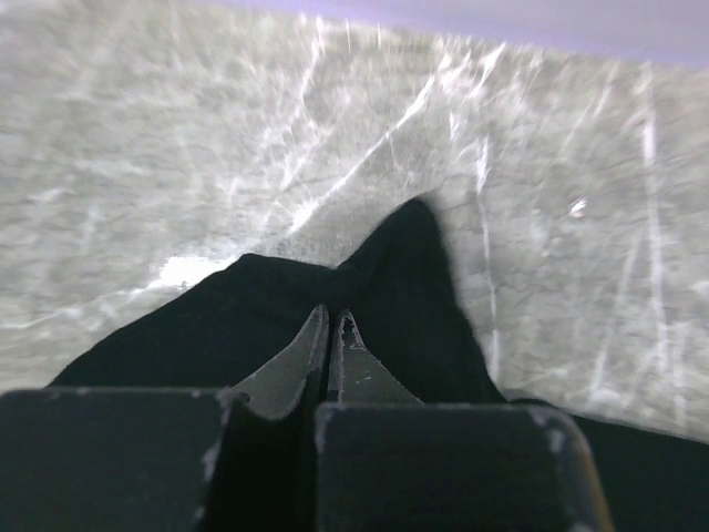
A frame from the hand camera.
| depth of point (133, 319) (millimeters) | 240 |
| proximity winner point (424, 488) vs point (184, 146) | point (424, 488) |
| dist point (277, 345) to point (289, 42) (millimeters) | 171 |
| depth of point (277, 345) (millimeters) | 229 |
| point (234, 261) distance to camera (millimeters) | 242 |
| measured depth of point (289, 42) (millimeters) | 247 |
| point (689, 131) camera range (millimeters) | 251 |
